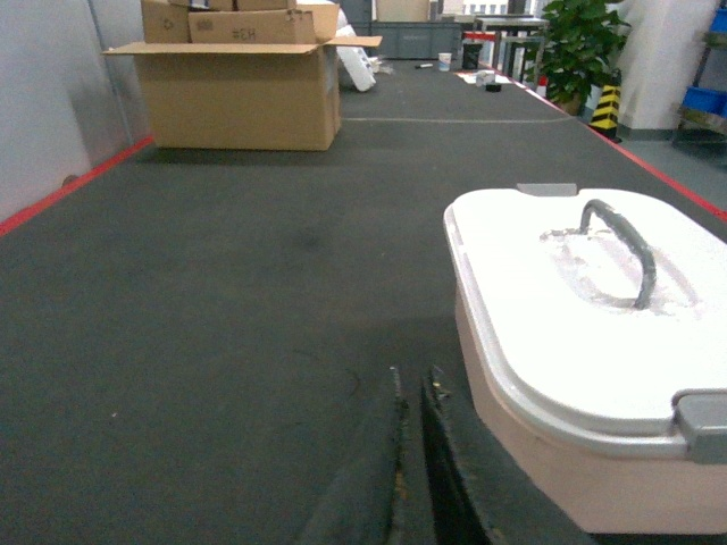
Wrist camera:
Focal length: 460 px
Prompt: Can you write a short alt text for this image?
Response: Gripper view of a dark floor with a white-lidded bin nearby and cardboard boxes in the background.

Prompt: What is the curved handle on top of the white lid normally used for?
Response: It is used for gripping the lid so it can be lifted or carried.

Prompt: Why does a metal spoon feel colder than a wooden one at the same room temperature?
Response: Metal conducts heat away from your hand faster than wood does.

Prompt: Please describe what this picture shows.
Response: A dark floor stretches through an indoor space, with a white-lidded container on the right, cardboard boxes at the back left, and a leafy green plant in the distance.

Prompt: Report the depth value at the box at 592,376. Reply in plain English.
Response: 25.8 cm from the camera.

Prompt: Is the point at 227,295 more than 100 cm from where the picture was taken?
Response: no

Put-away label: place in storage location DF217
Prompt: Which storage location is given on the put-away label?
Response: Location DF217

